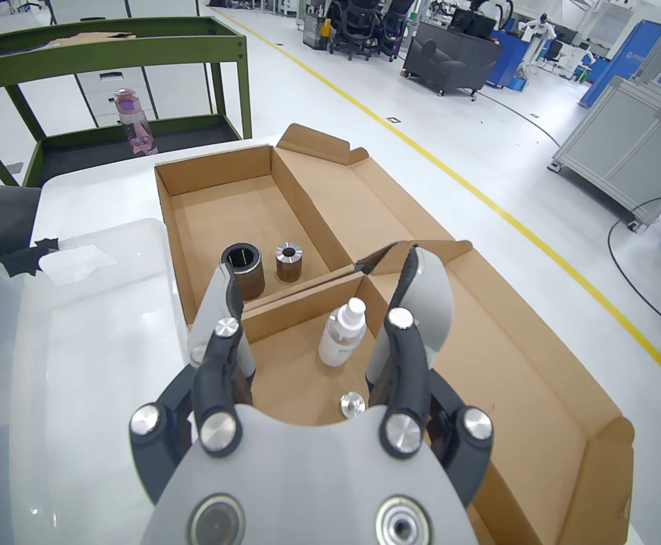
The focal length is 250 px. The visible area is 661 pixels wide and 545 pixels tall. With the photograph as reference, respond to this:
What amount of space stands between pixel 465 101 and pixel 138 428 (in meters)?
4.03

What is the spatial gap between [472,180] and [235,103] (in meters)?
2.09

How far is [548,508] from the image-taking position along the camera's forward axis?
0.20 meters

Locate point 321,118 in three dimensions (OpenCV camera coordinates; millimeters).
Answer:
(-10, -1227, 2078)

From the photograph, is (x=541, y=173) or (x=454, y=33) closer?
(x=541, y=173)

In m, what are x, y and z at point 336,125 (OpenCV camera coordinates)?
(0.116, -1.153, 2.043)

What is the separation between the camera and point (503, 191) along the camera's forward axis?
178.7cm

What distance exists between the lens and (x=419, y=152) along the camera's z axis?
1.94m

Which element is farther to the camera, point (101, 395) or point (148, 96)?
point (148, 96)

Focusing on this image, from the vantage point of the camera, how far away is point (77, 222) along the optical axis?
1.337 feet

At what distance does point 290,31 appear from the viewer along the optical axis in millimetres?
4023

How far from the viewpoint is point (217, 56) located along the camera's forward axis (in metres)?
0.59

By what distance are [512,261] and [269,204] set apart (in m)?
1.46

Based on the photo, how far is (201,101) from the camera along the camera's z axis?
66.96 inches

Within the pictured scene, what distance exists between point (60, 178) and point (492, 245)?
5.868 feet

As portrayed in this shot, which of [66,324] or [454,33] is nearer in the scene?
[66,324]

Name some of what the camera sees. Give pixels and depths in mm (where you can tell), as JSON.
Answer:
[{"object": "clear plastic bin", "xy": [94, 320]}, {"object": "wider dark sleeve", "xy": [242, 269], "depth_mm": 303}, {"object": "white spray bottle", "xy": [341, 334], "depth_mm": 234}, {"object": "green cart", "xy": [129, 31], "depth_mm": 667}, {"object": "pink bottle", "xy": [131, 122], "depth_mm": 712}]

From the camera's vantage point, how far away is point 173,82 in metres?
1.55
